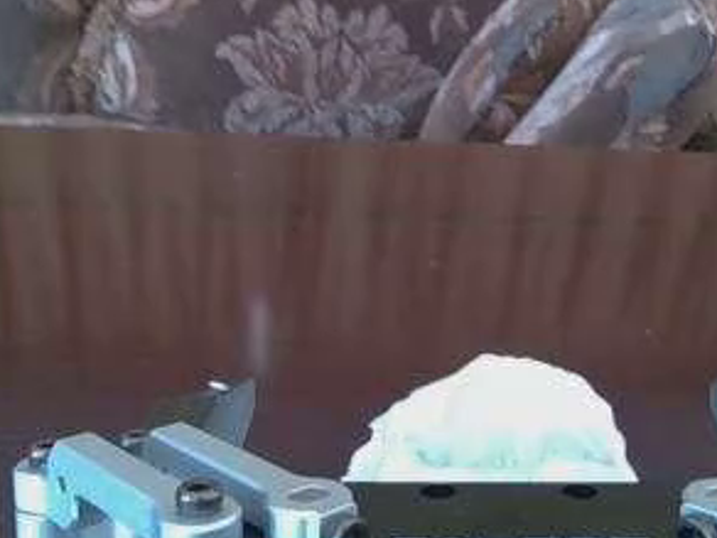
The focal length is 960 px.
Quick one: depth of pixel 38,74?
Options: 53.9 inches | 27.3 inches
53.9 inches
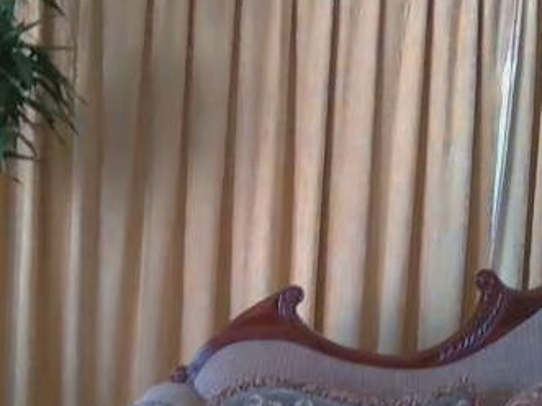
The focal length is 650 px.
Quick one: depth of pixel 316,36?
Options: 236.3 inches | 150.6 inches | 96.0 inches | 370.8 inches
96.0 inches
